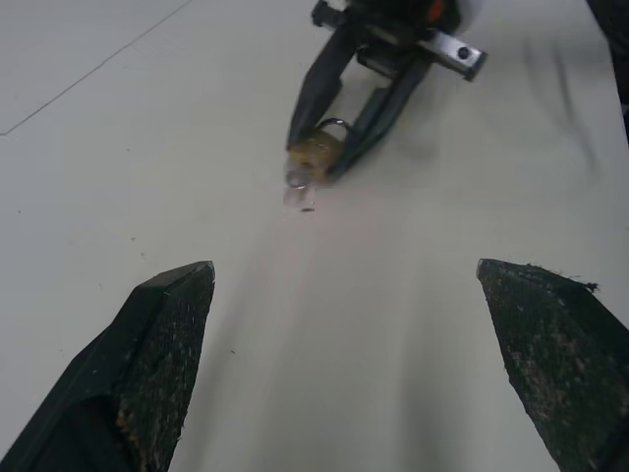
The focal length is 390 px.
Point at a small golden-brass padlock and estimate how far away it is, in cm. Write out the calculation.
Position in the image: (315, 152)
Opposite edges: (304, 168), (325, 133)
Size in pixels = sqrt((325 - 304)**2 + (168 - 133)**2) = 41 px
True size ~ 2.2 cm
Depth = focal length * true size / size in pixels = 390 * 2.2 / 41 = 20.9 cm
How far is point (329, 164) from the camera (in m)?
0.20
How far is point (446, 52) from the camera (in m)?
0.18
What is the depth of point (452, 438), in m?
0.13
